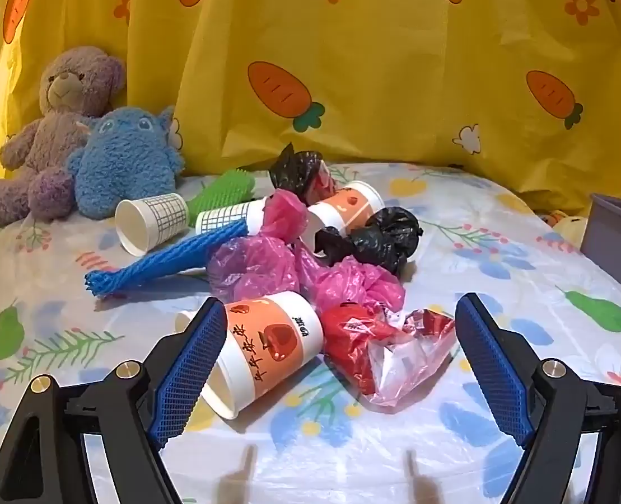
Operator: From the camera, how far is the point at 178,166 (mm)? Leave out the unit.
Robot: 513
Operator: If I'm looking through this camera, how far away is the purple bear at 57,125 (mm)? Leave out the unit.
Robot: 475
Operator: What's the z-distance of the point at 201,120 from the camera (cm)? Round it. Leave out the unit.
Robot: 50
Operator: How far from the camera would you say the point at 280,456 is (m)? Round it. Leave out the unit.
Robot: 0.18
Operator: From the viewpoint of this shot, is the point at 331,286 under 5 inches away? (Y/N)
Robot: N
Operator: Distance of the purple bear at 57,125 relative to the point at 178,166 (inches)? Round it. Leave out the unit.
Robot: 11
